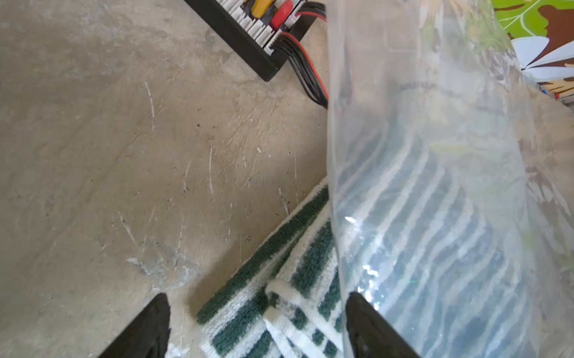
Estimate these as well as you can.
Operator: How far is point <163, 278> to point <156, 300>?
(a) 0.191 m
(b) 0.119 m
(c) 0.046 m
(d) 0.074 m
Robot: (c) 0.046 m
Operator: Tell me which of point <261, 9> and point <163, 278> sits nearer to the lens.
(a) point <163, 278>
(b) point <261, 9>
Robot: (a) point <163, 278>
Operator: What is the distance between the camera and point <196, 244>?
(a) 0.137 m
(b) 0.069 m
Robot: (a) 0.137 m
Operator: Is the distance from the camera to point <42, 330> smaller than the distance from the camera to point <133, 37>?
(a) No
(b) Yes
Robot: (b) Yes
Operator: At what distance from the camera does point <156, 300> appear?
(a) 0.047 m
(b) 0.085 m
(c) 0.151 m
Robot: (b) 0.085 m
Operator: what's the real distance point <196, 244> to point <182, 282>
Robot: 0.020 m
